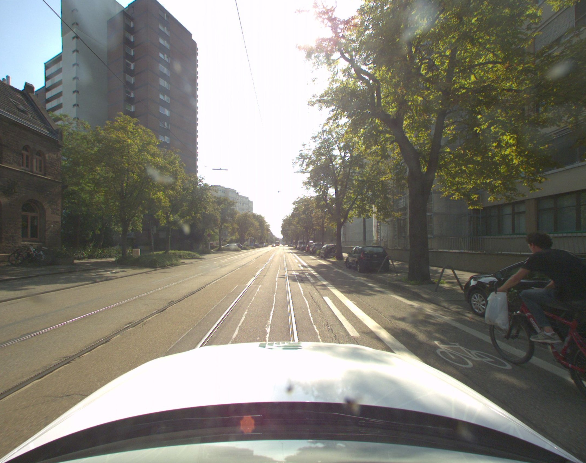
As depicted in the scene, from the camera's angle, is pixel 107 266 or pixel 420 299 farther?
pixel 107 266

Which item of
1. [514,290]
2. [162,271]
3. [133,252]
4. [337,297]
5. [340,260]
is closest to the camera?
[514,290]

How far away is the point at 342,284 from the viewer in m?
10.1

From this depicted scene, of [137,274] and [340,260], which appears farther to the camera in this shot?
[340,260]

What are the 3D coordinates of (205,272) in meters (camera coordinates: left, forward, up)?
(4.92, 14.33, -2.26)

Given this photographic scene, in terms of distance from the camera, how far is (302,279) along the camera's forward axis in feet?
38.1

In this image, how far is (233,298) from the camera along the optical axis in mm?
7309

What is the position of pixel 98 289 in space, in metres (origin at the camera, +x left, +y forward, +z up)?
(7.17, 9.17, -2.11)

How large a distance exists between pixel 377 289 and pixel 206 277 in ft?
24.4

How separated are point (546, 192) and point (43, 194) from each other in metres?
33.1

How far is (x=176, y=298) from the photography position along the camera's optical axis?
7.36 m

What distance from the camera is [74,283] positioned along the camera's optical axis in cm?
1027

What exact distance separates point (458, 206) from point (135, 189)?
88.0 ft

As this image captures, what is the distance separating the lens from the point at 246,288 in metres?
8.88

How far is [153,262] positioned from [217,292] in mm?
11555

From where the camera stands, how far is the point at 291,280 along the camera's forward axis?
443 inches

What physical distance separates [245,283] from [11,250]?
45.7 ft

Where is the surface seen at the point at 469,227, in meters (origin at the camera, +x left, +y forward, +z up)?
(-15.55, 24.49, 0.28)

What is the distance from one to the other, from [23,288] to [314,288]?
1038cm

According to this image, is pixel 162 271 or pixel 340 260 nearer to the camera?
pixel 162 271

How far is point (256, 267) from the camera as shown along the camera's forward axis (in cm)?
1706

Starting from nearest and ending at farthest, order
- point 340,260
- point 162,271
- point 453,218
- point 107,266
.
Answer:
point 162,271
point 107,266
point 340,260
point 453,218

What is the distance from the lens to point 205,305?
631 cm
